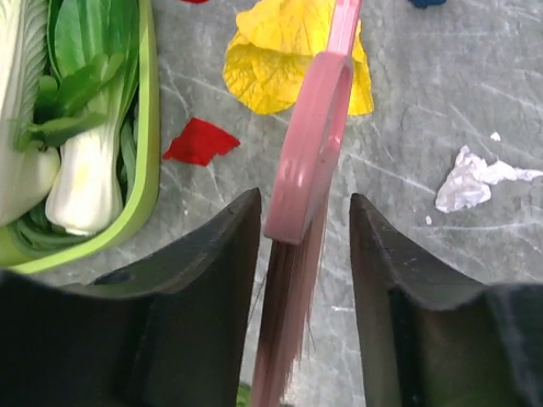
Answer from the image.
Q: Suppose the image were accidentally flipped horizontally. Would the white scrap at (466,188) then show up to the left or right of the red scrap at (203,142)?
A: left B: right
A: A
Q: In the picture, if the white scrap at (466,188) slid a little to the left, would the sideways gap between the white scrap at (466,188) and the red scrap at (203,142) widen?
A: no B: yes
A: A
